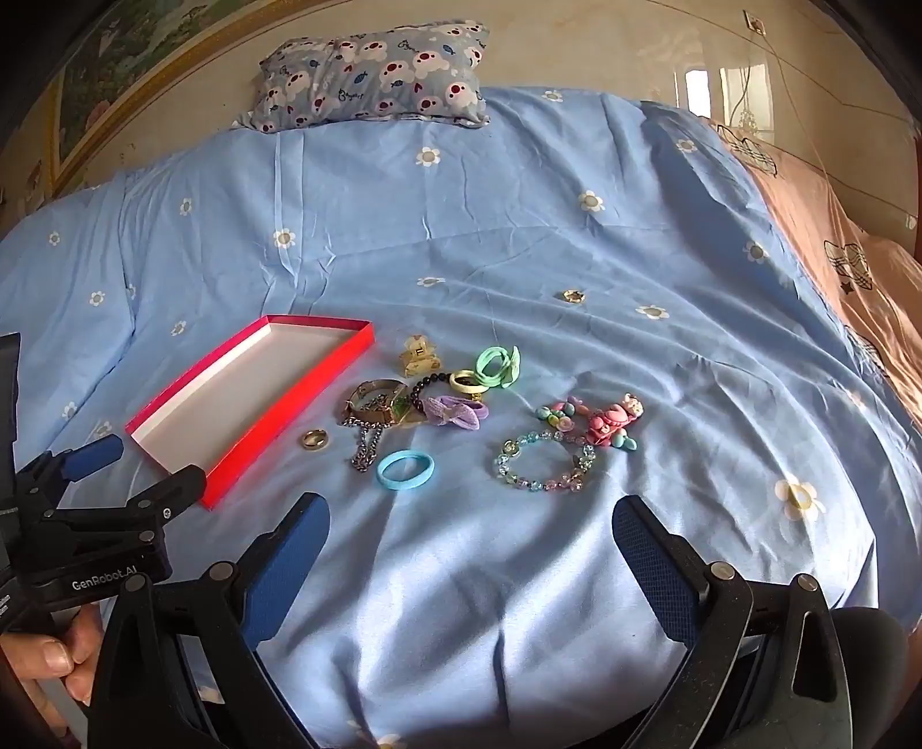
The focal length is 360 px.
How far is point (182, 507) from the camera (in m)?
0.122
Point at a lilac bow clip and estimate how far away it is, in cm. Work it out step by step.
Pixel: (443, 409)
Endpoints: (423, 407), (486, 416)
Size in the image = sqrt((486 - 423)**2 + (416 - 407)**2) = 64 px
Physical size ~ 5.1 cm
Distance = focal length * physical size / size in the image = 360 * 5.1 / 64 = 28.7 cm
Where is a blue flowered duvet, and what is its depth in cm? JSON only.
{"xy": [465, 609], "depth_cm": 15.6}
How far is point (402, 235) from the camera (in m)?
0.599
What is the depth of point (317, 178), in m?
0.571
